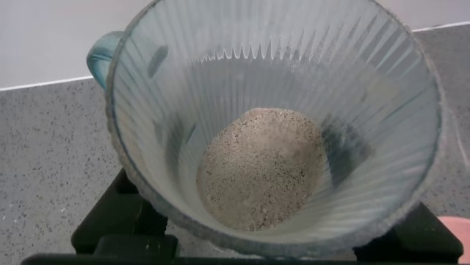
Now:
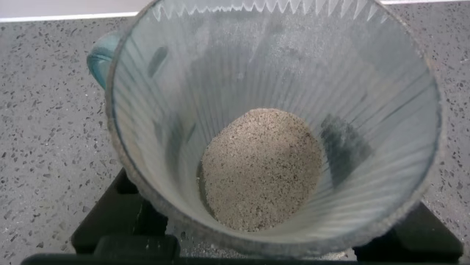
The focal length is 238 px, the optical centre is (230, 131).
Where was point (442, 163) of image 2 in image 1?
hidden
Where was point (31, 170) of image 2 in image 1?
[114, 166]
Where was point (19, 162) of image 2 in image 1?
[107, 162]
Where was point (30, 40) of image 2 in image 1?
[99, 90]
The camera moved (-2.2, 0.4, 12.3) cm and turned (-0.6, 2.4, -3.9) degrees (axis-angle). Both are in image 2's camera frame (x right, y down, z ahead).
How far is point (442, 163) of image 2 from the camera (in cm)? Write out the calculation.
In image 1: hidden, so can't triangulate
Estimated depth ≈ 16.7 cm
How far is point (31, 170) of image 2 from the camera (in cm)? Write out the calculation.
In image 1: (114, 166)
Lens distortion: small
Corrected for the turn = (114, 166) rotated by (0.6, -2.4, 3.9) degrees = (99, 156)
Shift in x = 99 − 31 = 68 px
Pixels from centre = 99 − 230 = -131 px
Depth = (focal length × move right − pixels from centre × move ahead) / shift = (238 × (-2.2) − (-131) × 12.3) / 68 = (-523.6 − (-1611.3)) / 68 = 1087.7 / 68 = 16.0 cm
